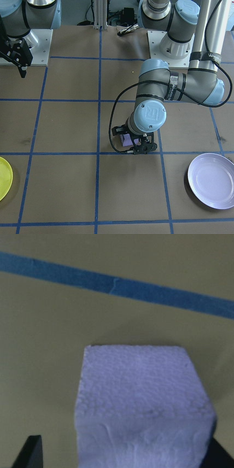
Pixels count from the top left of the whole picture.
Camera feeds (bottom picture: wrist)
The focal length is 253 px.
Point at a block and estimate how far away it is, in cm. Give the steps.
Position in the image: (140, 402)
Edge pixels: (75, 412), (215, 412)
Apparent size = 215 - 75 = 140 px
True size ≈ 5.8 cm
Depth = focal length * true size / apparent size = 253 * 5.8 / 140 = 10.5 cm
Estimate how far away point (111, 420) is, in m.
0.104
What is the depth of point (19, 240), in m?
0.127
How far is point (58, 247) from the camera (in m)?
0.128
